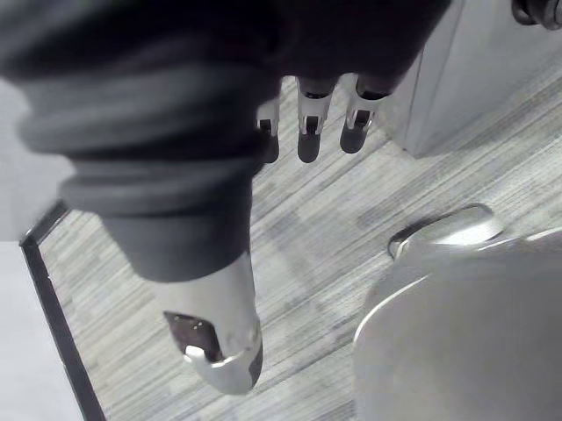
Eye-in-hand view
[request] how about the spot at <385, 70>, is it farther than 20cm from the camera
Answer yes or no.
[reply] no
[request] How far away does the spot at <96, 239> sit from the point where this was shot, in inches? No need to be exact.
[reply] 38in
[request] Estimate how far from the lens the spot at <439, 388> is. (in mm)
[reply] 225mm
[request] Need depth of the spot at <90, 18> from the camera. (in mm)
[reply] 34mm
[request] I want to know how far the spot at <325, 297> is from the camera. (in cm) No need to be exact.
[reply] 63cm
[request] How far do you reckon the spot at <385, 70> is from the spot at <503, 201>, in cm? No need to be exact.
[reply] 61cm
